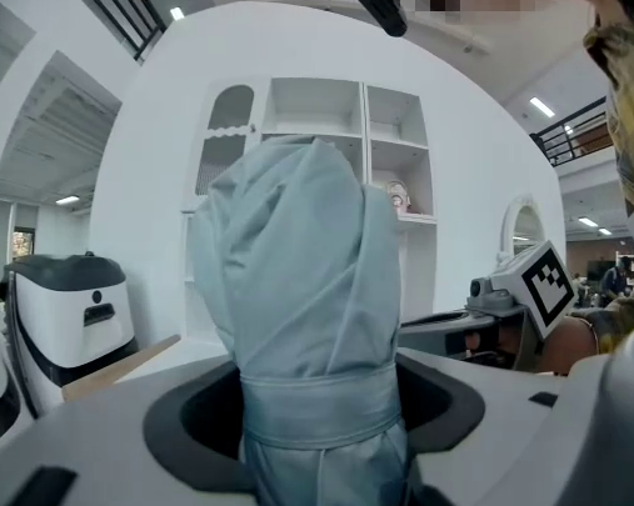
Distance from camera to point (375, 384): does it exceed 0.04 m? Write 1 for yes and 0 for no.
Answer:
1
Estimate the true distance between point (271, 224) and point (270, 314). Measure in m. Just the number.
Answer:
0.038
Check: point (384, 397) nearer than 0.05 m to camera? Write 1 for yes and 0 for no.
Answer:
0
So how far away from us is point (271, 224) in this picture? Measure in m. Just the number.
Answer:
0.080
How much farther from the camera is point (393, 194) than point (270, 314)? Measure in m. Just the number.
Answer:
0.701
Can you measure point (393, 194) to point (384, 397)? Measure in m. Just the number.
Answer:
0.831
